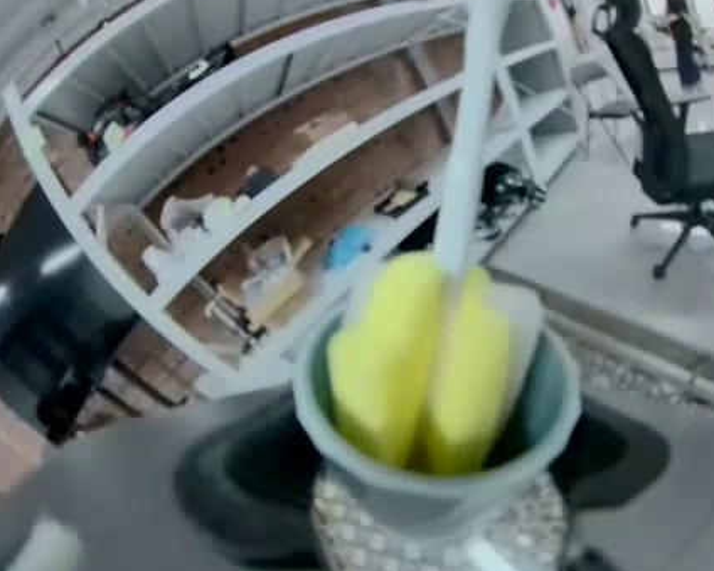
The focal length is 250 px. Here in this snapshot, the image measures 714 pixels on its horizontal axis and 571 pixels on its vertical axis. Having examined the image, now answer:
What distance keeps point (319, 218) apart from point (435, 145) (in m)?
0.989

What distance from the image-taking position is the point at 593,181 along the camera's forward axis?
116.0 centimetres

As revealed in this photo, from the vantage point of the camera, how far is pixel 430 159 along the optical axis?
5.056ft

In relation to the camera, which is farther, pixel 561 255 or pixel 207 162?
pixel 207 162

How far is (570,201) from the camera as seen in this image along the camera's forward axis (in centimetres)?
119.9

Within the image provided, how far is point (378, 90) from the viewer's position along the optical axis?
136.0 cm

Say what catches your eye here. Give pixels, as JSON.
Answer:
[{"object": "pale green cup", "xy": [442, 494]}]

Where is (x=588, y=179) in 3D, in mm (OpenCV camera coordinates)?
(1592, -741, 1196)

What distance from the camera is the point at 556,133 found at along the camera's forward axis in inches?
62.14

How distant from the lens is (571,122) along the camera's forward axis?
54.93 inches

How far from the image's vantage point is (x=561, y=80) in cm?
121.9

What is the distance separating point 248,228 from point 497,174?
1495mm

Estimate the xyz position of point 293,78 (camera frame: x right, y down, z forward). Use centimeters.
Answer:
(-36.7, -97.8, 103.4)

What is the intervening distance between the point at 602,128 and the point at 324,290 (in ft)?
9.292

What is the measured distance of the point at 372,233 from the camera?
111.2 cm

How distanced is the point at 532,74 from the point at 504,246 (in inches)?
67.13

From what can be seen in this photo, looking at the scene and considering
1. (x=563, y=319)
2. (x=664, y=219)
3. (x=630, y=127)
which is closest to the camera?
(x=563, y=319)

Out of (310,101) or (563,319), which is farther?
(310,101)
